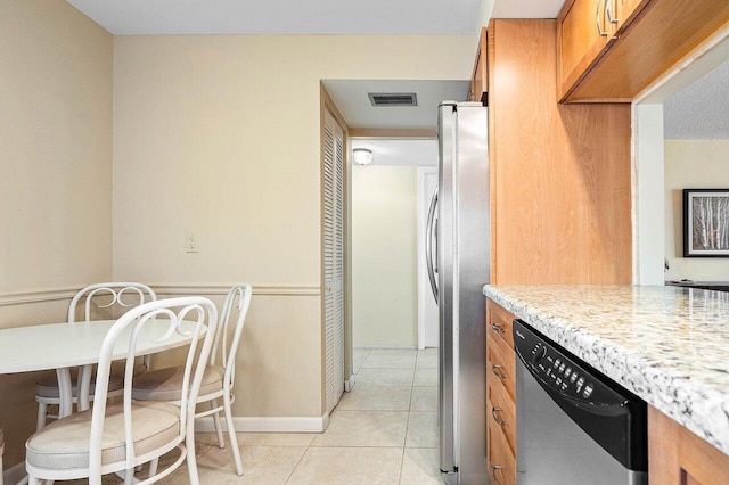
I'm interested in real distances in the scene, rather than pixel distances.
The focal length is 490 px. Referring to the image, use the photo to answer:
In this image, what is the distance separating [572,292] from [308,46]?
2.09 meters

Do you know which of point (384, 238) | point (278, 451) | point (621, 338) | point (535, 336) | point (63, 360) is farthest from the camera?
point (384, 238)

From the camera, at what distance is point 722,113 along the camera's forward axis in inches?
61.9

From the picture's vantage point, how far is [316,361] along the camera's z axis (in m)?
2.91

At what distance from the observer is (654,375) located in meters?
0.60

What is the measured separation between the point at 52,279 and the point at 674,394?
2711 mm

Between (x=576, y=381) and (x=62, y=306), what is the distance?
2575 mm

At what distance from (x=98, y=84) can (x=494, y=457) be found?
2.83 m

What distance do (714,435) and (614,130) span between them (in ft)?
6.42

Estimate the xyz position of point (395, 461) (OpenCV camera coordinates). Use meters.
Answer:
(0.16, 1.12, 2.52)

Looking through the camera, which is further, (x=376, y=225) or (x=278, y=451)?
(x=376, y=225)

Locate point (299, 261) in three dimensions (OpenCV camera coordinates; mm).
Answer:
(-386, 111, 2918)

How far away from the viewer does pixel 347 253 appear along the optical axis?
3.93 meters

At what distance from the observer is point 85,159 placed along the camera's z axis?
107 inches

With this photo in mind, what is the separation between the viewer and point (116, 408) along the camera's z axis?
5.87 feet

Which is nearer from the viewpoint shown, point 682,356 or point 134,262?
point 682,356

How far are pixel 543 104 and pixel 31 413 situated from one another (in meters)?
2.77

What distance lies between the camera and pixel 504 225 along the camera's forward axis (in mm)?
2174

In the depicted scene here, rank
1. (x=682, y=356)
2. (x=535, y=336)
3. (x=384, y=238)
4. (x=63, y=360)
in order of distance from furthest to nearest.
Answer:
1. (x=384, y=238)
2. (x=63, y=360)
3. (x=535, y=336)
4. (x=682, y=356)

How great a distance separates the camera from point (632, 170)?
211cm

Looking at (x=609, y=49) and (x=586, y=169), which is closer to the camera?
(x=609, y=49)

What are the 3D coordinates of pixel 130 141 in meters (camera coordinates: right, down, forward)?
(-1.40, -0.60, 2.97)

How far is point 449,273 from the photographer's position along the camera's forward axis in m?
2.25
